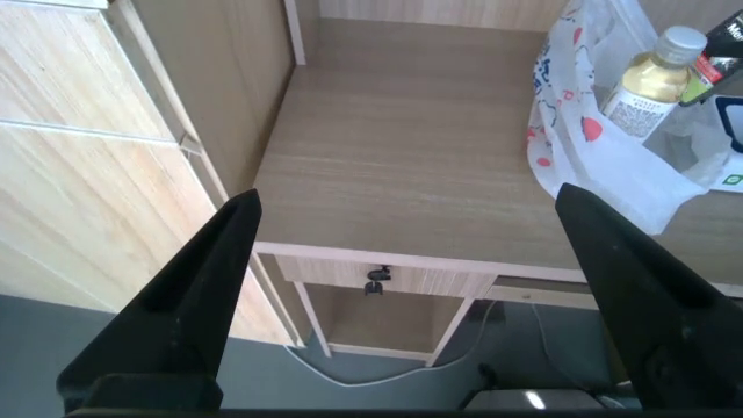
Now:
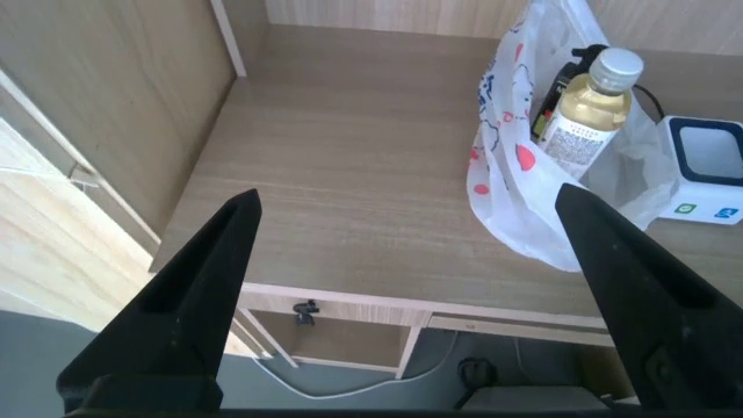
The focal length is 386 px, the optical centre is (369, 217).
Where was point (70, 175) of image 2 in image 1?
[180, 143]
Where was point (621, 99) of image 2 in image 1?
[684, 71]
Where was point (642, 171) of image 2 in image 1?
[691, 145]
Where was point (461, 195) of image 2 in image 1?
[522, 170]
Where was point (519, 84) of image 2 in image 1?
[581, 63]
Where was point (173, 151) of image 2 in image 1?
[249, 130]
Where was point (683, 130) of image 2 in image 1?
[728, 108]
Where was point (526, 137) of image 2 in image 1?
[593, 109]
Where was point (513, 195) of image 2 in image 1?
[575, 166]
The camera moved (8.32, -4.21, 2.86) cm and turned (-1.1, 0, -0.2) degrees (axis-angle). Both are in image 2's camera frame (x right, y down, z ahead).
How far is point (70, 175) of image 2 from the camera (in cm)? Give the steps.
Same point in image 1: (180, 143)
Lens distortion: small
Without the rotation = (180, 143) rotated by (1.1, 0, 0.2) degrees = (180, 135)
Disparity in x = 180 - 70 = 110 px
Pixels from centre = 180 - 369 = -189 px
Depth = (focal length * move right - pixels from centre * move ahead) / disparity = (386 * 8.32 - (-189) * 2.86) / 110 = (3211.52 - (-540.54)) / 110 = 3752.06 / 110 = 34.1 cm
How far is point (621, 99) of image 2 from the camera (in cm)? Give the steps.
Same point in image 1: (684, 71)
Lens distortion: small
Without the rotation = (684, 71) rotated by (1.1, 0, 0.2) degrees = (687, 64)
Disparity in x = 687 - 621 = 66 px
Pixels from centre = 687 - 369 = 318 px
Depth = (focal length * move right - pixels from centre * move ahead) / disparity = (386 * 8.32 - 318 * 2.86) / 66 = (3211.52 - 909.48) / 66 = 2302.04 / 66 = 34.9 cm
